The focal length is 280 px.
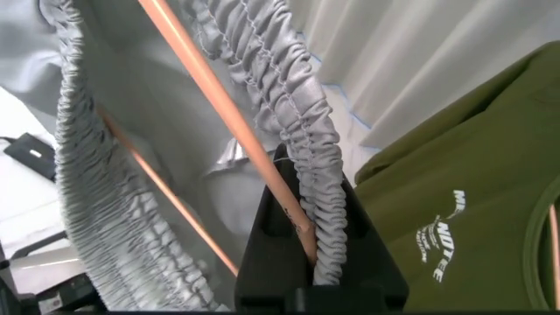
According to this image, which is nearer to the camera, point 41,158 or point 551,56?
point 551,56

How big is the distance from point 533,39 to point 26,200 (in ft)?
5.43

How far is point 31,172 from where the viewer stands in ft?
3.48

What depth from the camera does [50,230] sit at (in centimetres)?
99.4

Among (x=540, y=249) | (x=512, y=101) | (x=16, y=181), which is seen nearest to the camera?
(x=540, y=249)

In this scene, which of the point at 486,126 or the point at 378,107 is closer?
the point at 486,126

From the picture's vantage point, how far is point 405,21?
3.324 feet

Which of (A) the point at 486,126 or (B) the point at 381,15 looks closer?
(A) the point at 486,126

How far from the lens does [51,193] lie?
3.433 feet

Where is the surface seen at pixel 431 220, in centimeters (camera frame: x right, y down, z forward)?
(23.3, 9.3, 41.6)

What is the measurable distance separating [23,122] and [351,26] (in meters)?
1.40

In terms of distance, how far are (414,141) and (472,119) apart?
0.13 metres

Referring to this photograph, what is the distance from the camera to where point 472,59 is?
2.734 feet

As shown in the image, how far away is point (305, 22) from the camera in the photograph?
59.96 inches

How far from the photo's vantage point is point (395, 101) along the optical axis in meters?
1.14

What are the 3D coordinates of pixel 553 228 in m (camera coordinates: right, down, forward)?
(0.255, 0.065, 0.254)

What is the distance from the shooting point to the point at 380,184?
0.59m

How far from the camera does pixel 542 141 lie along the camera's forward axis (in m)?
0.29

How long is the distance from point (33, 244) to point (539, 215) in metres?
1.26

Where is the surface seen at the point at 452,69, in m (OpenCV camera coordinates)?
(0.561, -0.277, 0.881)

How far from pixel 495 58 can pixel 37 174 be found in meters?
1.58

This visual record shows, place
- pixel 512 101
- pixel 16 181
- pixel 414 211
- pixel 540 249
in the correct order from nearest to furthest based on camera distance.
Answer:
pixel 540 249 → pixel 512 101 → pixel 414 211 → pixel 16 181

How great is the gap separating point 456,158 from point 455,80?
0.64m
